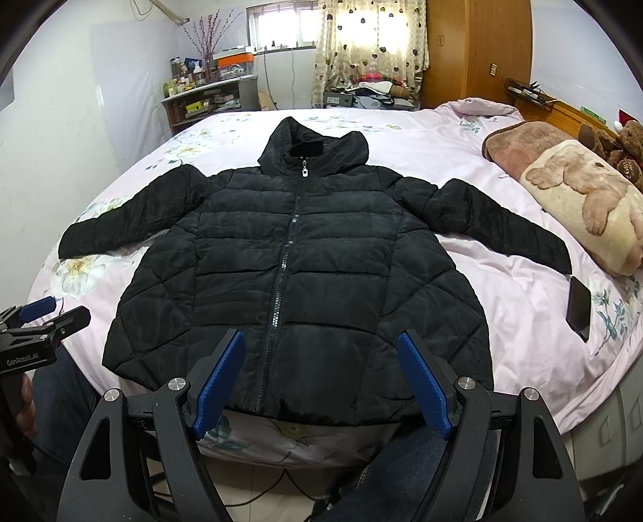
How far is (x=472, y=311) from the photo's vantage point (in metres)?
0.22

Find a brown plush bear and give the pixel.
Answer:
(627, 148)

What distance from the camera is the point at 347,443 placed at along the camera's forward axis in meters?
0.21

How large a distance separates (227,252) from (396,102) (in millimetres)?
1715

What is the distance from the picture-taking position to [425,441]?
0.15 m

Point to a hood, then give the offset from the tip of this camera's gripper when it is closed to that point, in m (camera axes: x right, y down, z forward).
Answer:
[341,151], offset (0.049, -0.293, 0.367)

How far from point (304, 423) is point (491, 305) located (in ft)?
0.90

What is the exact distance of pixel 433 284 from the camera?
260 millimetres

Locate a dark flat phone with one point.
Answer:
(579,308)

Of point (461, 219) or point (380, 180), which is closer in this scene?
point (461, 219)

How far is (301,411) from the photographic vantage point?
17.9 centimetres

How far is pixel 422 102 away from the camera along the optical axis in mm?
1526

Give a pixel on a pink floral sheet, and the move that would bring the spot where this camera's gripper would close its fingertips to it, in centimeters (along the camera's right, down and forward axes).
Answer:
(514, 321), offset (26.4, 3.5, 12.2)

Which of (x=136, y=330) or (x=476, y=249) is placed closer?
(x=136, y=330)

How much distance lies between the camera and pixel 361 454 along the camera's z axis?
0.735 feet

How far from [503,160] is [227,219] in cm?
81.4

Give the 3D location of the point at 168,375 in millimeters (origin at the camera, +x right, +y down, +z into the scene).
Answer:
(-153, 110, 201)

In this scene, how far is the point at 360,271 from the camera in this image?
0.29 meters

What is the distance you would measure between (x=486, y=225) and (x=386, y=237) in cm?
20.3

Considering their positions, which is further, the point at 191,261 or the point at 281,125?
the point at 281,125

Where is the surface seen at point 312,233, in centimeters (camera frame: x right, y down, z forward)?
(-0.9, -5.0, 34.9)
